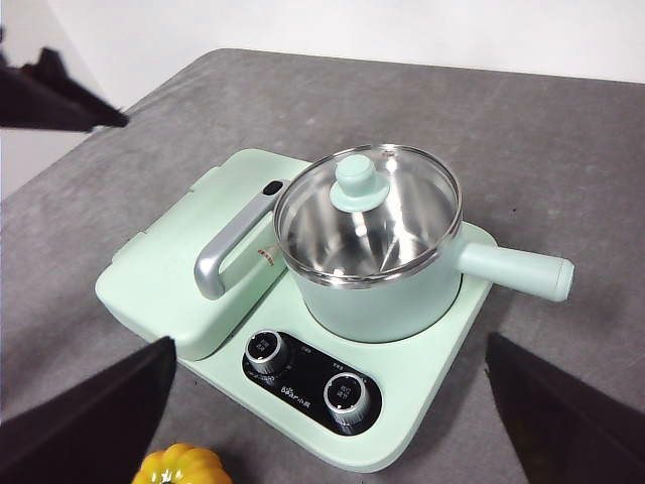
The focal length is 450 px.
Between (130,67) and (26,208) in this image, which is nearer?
(26,208)

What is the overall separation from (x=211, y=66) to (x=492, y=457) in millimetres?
940

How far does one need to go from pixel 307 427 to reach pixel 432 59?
67.1cm

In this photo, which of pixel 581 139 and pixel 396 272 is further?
pixel 581 139

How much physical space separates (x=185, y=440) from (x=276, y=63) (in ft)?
2.499

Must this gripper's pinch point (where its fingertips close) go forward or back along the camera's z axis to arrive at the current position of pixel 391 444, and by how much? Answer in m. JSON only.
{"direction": "forward", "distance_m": 0.212}

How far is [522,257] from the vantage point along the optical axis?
0.338 meters

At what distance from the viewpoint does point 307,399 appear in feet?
1.213

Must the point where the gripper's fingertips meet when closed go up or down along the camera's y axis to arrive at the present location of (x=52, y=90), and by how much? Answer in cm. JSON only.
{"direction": "up", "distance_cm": 12.8}

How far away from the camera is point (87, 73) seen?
4.940 ft

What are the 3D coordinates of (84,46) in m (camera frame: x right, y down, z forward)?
(-0.773, -0.608, 1.432)

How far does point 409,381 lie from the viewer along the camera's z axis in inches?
14.34

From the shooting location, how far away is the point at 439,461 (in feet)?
1.215

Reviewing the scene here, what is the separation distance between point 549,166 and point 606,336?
240 millimetres

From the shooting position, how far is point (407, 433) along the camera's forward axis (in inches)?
13.37

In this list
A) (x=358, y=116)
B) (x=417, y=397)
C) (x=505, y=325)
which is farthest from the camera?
(x=358, y=116)

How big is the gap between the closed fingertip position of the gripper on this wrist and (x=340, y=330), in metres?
0.277

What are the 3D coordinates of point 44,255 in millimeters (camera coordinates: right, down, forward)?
(-421, 22, 673)

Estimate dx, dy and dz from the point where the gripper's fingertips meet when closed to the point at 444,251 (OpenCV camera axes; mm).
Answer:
(85, -21, 217)

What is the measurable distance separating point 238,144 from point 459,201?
504mm

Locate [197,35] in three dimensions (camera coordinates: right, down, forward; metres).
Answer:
(-0.321, -0.493, 1.099)

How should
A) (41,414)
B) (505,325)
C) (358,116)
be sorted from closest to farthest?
(41,414)
(505,325)
(358,116)

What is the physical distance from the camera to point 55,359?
533 mm

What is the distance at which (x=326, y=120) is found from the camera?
29.84 inches

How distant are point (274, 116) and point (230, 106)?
0.376 ft

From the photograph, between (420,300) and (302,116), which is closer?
(420,300)

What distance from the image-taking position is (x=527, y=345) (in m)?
0.420
